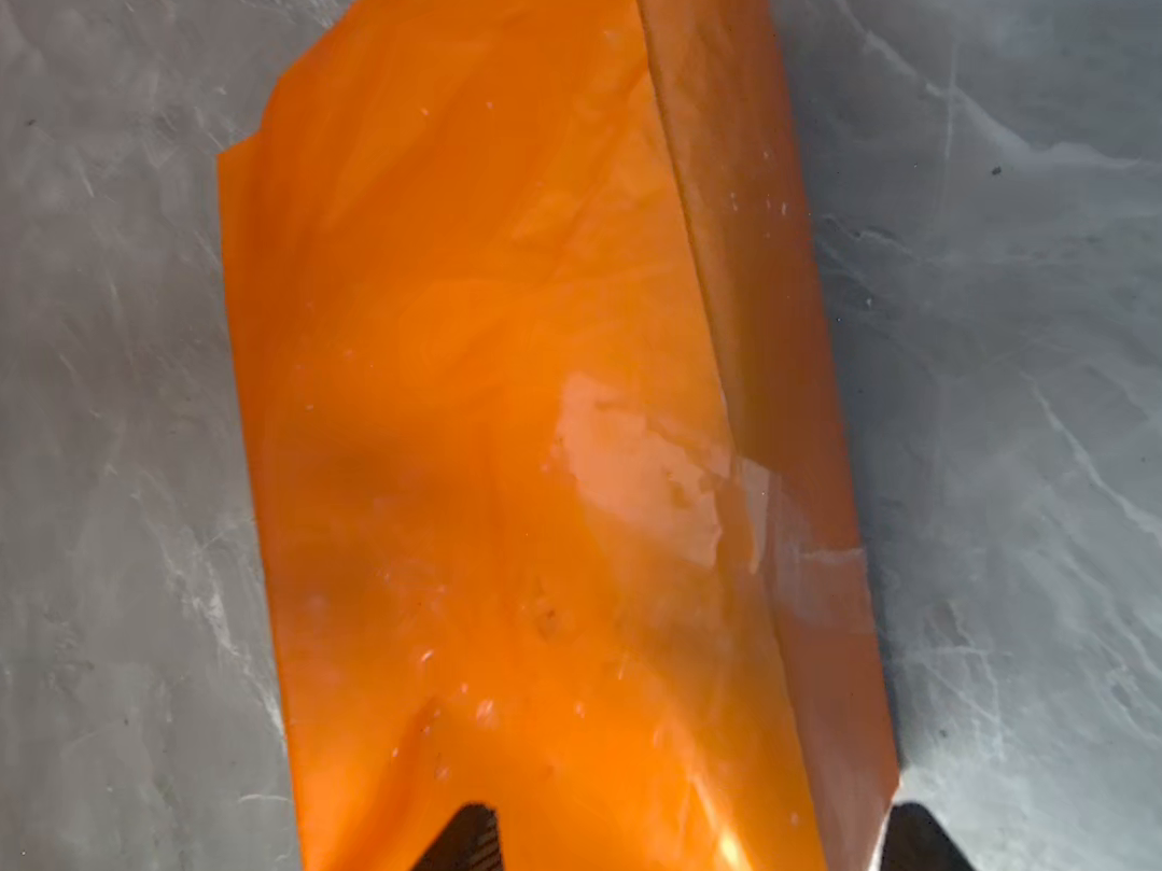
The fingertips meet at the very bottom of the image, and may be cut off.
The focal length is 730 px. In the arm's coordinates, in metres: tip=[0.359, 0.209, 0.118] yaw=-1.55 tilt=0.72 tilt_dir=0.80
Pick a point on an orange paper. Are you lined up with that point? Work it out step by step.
Orange paper: pixel (548, 439)
Spot straight below the gripper: (775, 752)
Gap right in the picture: about -0.042 m
Gap up in the picture: about 0.049 m
Picture right, in the arm's axes = (cos(yaw), sin(yaw)) = (cos(-1.55), sin(-1.55)) = (0.021, -1.000)
Picture up, in the arm's axes = (-sin(yaw), cos(yaw)) = (1.000, 0.021)
Move = gap right * picture right + gap up * picture up = -0.042 * (0.021, -1.000) + 0.049 * (1.000, 0.021) = (0.048, 0.043) m
Target = tip + move = (0.359, 0.209) + (0.048, 0.043) = (0.407, 0.252) m
Distance to move = sqrt(0.048^2 + 0.043^2) = 0.064 m
Lined up (within 0.02 m)? 0.064 >= 0.02, so no
